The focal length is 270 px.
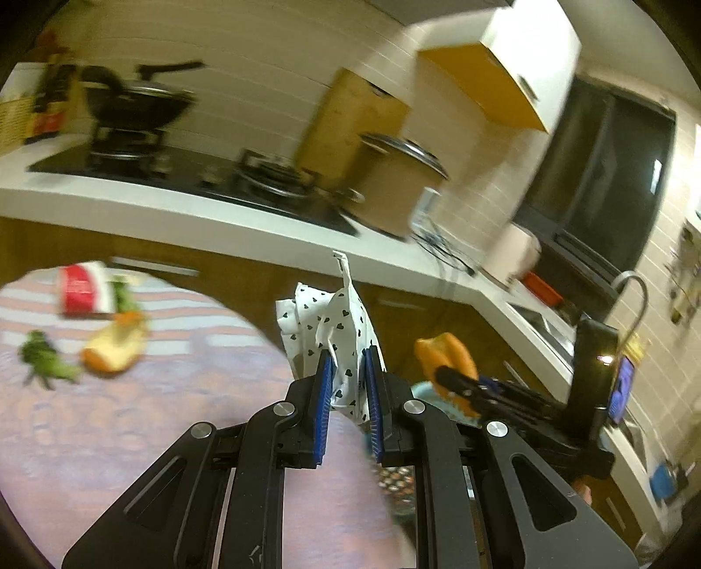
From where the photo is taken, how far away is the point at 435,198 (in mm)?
660

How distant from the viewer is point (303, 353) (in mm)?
135

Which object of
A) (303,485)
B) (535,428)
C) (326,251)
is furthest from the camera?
(326,251)

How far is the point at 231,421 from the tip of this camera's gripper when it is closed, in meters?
0.179

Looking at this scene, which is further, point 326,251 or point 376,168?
point 376,168

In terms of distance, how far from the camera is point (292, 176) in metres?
0.611

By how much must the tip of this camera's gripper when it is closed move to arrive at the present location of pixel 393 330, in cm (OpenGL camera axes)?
(10.8, -6.5, -52.5)

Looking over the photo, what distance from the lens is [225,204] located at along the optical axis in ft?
1.266

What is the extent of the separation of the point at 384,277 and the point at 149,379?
42.7 cm

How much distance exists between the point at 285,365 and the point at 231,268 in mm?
180

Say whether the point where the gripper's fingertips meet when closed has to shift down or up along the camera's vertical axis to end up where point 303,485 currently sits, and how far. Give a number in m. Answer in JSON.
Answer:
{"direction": "down", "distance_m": 0.151}

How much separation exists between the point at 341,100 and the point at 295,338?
2.975ft

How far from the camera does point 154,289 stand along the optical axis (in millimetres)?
299

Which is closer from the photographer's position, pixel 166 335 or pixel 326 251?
pixel 166 335

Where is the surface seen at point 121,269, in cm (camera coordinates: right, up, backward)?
(-33.9, 3.1, -29.1)

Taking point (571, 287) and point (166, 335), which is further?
point (571, 287)

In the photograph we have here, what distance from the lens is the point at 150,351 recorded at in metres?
0.233

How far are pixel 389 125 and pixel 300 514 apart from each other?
1086 mm

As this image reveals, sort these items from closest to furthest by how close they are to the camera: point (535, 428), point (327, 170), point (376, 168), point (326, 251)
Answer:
1. point (535, 428)
2. point (326, 251)
3. point (376, 168)
4. point (327, 170)

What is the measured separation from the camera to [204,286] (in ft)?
1.284

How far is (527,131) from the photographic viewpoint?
2.928 ft

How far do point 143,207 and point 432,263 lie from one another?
0.626 meters

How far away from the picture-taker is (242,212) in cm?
38.9

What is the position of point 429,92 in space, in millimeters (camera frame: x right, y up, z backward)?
(323, 811, -845)

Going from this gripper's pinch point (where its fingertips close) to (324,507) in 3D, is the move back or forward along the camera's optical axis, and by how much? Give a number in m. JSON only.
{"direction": "forward", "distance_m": 0.061}

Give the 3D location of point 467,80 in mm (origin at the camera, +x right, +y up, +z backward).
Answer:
(493, 881, -790)

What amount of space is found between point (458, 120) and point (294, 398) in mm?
1295
